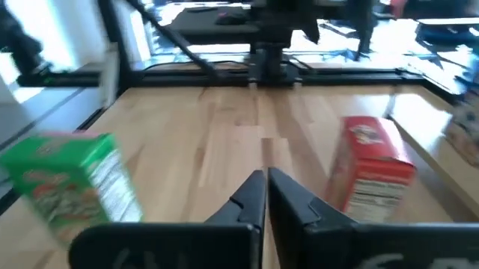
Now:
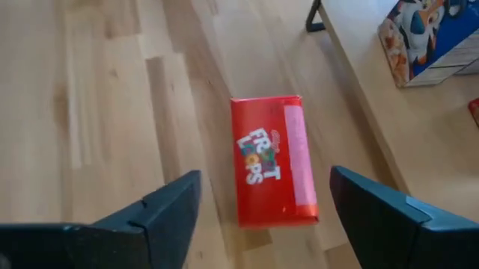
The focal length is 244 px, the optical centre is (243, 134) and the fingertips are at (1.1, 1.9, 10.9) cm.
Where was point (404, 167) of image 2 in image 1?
out of view
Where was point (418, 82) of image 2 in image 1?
out of view
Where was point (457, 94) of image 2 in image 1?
out of view
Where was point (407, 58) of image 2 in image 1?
[472, 142]
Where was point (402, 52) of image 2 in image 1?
[467, 139]
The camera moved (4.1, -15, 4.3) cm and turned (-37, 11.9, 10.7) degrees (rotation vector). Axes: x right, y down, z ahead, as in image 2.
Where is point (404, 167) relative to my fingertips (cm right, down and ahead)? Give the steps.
Match in image 1: out of view, so can't triangulate
Depth by eye ~ 20.8 cm
Right of the camera ~ 13.9 cm
Down from the camera ~ 2.8 cm
Offset = (right, down, depth) - fingertips = (13.9, 2.8, 20.8) - (1.1, 1.9, 10.9) = (12.8, 0.9, 9.9) cm
Between the fingers? no
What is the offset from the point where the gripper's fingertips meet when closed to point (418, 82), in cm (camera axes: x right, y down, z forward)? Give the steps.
Match in image 1: out of view, so can't triangulate
Depth by eye ~ 22.3 cm
Right of the camera ~ 16.1 cm
Down from the camera ~ -4.9 cm
Offset = (right, down, depth) - fingertips = (16.1, -4.9, 22.3) - (1.1, 1.9, 10.9) = (15.0, -6.8, 11.4) cm
Between the fingers? no
